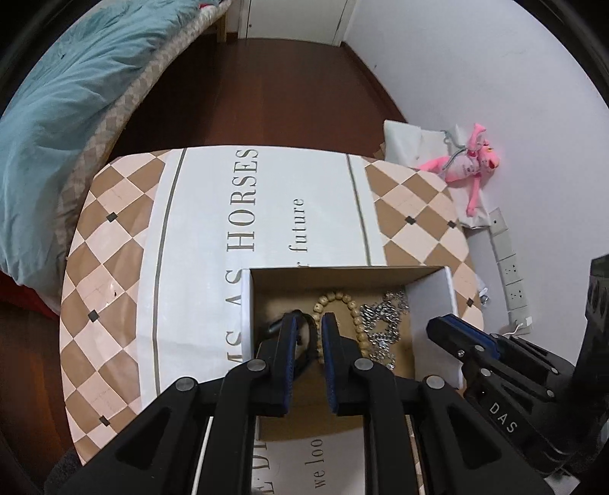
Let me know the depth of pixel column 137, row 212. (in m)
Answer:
~0.22 m
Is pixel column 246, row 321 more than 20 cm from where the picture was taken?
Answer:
no
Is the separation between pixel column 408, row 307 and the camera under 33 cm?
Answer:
yes
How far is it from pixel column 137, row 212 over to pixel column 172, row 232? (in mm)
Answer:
~61 mm
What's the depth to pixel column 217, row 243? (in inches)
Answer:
~9 in
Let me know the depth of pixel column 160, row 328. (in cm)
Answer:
~19 cm
